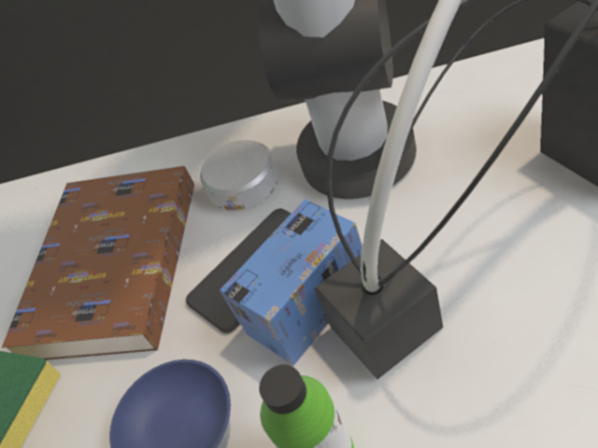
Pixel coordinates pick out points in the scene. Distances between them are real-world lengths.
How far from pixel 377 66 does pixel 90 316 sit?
0.377m

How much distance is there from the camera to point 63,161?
6.784 ft

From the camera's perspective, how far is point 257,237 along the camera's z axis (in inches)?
26.74

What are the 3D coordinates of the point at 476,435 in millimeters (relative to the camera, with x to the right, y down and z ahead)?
(139, 165, 499)

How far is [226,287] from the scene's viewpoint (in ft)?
1.825

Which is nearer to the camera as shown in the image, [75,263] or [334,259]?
[334,259]

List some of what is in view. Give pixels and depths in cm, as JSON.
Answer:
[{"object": "can", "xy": [239, 175], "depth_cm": 70.7}, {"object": "box", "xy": [291, 280], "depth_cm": 54.4}, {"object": "book", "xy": [105, 268], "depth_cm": 67.4}, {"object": "bottle", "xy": [300, 412], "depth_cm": 43.2}]

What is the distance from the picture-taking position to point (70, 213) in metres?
0.745

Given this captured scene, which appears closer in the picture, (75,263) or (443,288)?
(443,288)

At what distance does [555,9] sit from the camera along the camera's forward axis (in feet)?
6.341

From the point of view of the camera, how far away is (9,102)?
237.9 centimetres

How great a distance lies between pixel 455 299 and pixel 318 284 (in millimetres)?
129

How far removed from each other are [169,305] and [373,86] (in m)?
0.299

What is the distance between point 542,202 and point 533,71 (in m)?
0.203

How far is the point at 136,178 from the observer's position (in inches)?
29.69

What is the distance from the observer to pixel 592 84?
0.542 m

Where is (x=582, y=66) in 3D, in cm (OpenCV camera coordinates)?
(24.1, -13.4, 54.0)
